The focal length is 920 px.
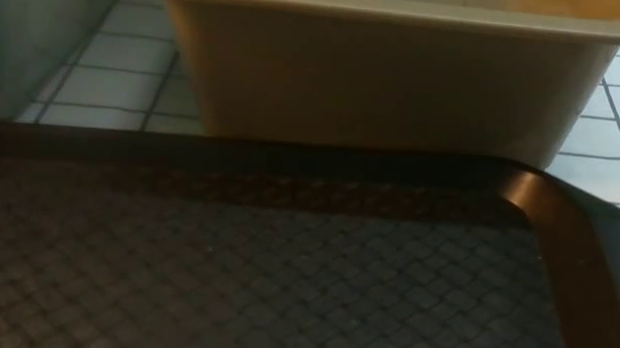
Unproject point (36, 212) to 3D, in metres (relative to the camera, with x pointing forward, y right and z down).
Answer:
(0.376, -0.106, 0.016)

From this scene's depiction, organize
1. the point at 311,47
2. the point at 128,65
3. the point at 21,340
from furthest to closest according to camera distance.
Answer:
the point at 128,65 > the point at 311,47 > the point at 21,340

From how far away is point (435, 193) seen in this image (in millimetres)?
396

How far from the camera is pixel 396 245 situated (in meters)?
0.36

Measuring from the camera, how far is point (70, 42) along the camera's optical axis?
48.2 cm

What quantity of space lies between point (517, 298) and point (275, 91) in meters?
0.14

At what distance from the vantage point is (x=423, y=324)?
328 mm

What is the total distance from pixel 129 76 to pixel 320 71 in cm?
13.9

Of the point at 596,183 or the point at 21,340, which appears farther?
the point at 596,183

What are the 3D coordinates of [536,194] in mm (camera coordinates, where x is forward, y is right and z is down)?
(383, 96, 9)

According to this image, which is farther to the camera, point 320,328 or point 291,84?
point 291,84

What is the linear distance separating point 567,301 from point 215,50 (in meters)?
0.17

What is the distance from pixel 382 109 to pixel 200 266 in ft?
0.35

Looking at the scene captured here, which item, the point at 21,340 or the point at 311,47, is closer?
the point at 21,340

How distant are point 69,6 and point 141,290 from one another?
17.9 cm

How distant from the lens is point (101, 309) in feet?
1.08

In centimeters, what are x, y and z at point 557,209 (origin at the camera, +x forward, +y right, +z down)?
(37.0, 10.2, 1.5)

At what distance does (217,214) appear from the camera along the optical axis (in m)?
0.38

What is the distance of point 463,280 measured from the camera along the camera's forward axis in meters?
0.35

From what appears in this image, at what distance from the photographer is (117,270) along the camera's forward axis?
0.35 meters

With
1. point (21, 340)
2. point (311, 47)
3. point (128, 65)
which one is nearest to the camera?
point (21, 340)

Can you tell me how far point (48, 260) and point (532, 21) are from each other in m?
0.20

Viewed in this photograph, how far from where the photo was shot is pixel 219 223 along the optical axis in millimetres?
375
